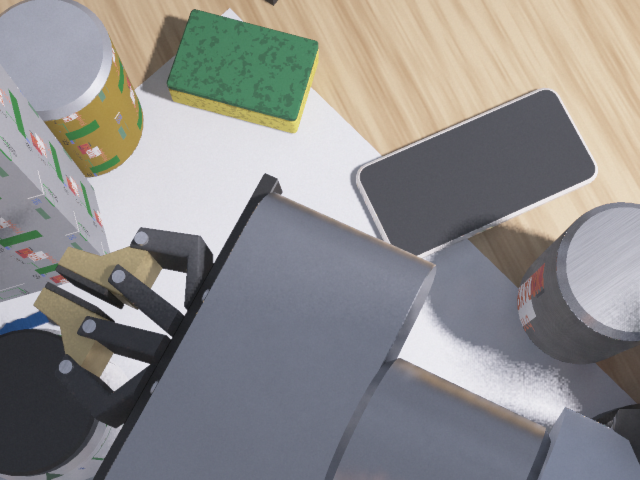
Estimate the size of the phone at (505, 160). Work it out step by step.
True size ≈ 14.5 cm
Opposite edges: (374, 220), (577, 129)
Size in pixels = √((577 − 374)² + (220 − 129)²) = 222 px
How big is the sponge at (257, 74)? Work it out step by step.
True size ≈ 8.8 cm
Opposite edges: (176, 53), (309, 88)
Size in pixels = √((309 − 176)² + (88 − 53)²) = 138 px
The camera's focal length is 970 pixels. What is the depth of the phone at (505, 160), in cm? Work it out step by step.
Distance = focal length × true size / size in pixels = 970 × 14.5 / 222 = 63.4 cm
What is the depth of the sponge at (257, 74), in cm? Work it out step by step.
Distance = focal length × true size / size in pixels = 970 × 8.8 / 138 = 61.9 cm
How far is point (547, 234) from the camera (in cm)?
62.1
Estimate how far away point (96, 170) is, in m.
0.614
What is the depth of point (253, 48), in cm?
62.0
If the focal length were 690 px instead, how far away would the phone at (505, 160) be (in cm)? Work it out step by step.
Distance = focal length × true size / size in pixels = 690 × 14.5 / 222 = 45.1 cm
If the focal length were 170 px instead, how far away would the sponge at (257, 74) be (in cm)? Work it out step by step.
Distance = focal length × true size / size in pixels = 170 × 8.8 / 138 = 10.8 cm
